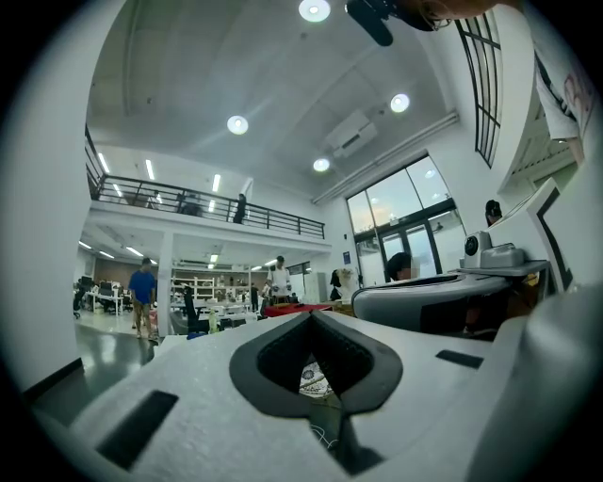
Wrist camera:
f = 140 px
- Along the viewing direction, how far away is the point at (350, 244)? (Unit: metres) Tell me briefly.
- From the viewpoint of this photo, the point at (350, 244) is 5.07 meters away.
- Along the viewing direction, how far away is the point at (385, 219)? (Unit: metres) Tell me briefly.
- From the viewpoint of this photo, the point at (385, 219) is 4.31 meters away.
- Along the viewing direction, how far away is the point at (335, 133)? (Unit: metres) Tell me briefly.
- From the viewpoint of this photo, the point at (335, 133) is 3.66 meters away.
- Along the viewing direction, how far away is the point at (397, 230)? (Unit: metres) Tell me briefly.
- From the viewpoint of this photo, the point at (397, 230) is 4.04 meters away.
